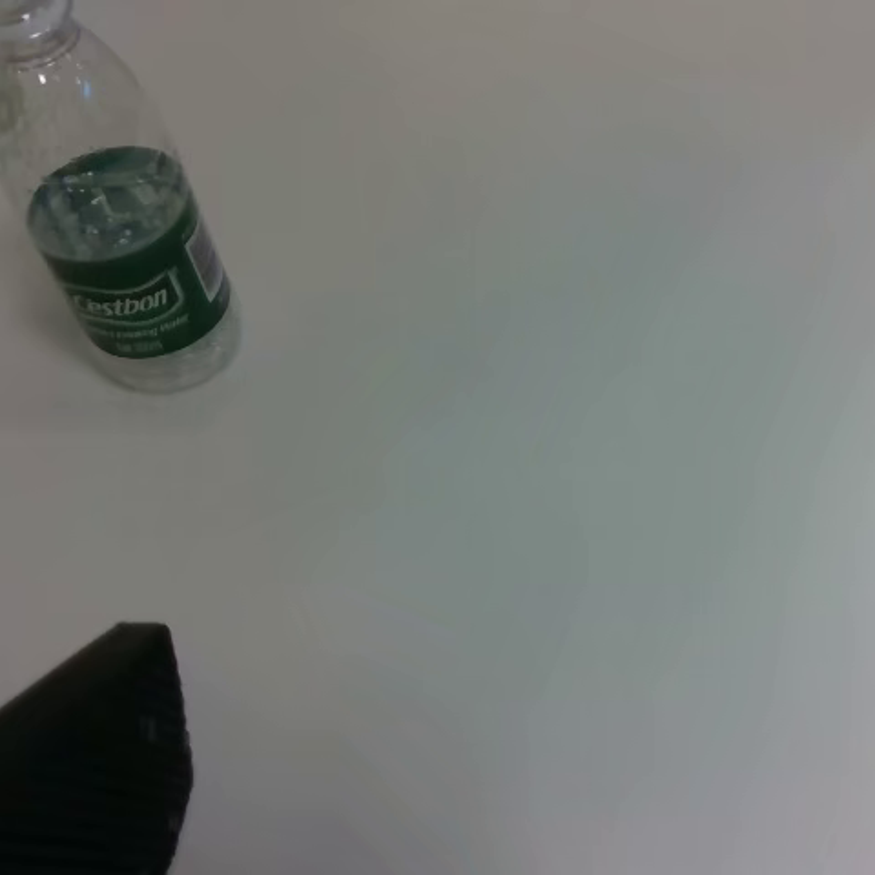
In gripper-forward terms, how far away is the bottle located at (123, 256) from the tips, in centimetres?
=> Looks like 26.0 centimetres.
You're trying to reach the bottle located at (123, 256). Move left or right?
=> Left for the bottle located at (123, 256).
